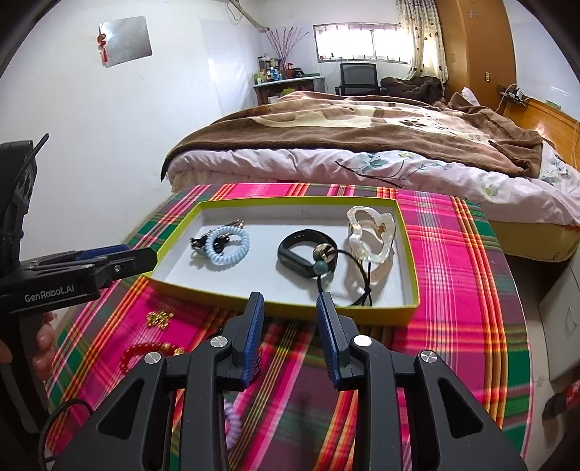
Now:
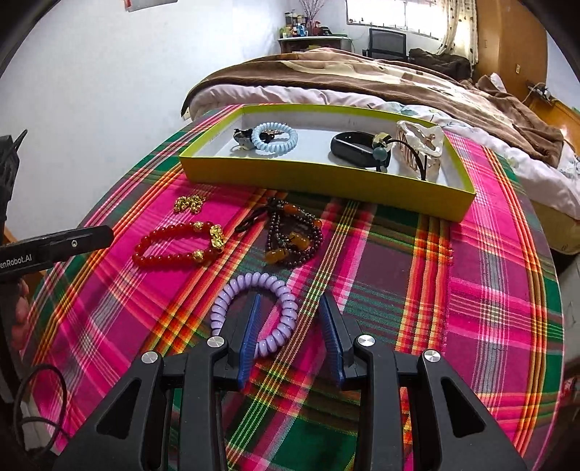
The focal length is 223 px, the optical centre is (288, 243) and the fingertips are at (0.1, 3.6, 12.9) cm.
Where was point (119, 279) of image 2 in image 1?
[112, 382]
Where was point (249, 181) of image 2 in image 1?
[204, 301]
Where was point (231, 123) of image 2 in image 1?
[190, 223]
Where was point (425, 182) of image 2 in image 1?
[364, 302]
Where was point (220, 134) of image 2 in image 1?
[179, 240]
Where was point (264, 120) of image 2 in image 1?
[222, 216]
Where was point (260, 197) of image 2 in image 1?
[214, 317]
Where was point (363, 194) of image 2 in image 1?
[302, 316]
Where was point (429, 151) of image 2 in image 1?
[373, 258]
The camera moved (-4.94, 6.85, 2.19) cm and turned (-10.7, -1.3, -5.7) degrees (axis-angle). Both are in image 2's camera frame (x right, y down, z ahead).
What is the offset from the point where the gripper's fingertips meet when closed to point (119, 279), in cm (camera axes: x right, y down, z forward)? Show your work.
Match in image 1: (112, 382)
Lens distortion: too large to triangulate
Depth by eye ~ 15.2 cm
Right of the camera ~ -14.8 cm
Down from the camera ~ 3.2 cm
Offset = (right, down, depth) - fingertips = (-14.8, 3.2, 15.2) - (0.1, 3.6, 12.9) = (-14.9, -0.4, 2.3) cm
If I closed now, would that point be between the fingertips? no
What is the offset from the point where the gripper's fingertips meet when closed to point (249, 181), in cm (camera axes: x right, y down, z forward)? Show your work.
Match in image 1: (204, 301)
Lens distortion: too large to triangulate
Depth by eye ~ 19.8 cm
Right of the camera ~ -3.6 cm
Down from the camera ~ -5.7 cm
Offset = (right, down, depth) - fingertips = (-3.6, -5.7, 19.8) - (0.1, 3.6, 12.9) = (-3.7, -9.3, 6.9) cm
If I closed now, would that point be between the fingertips? no
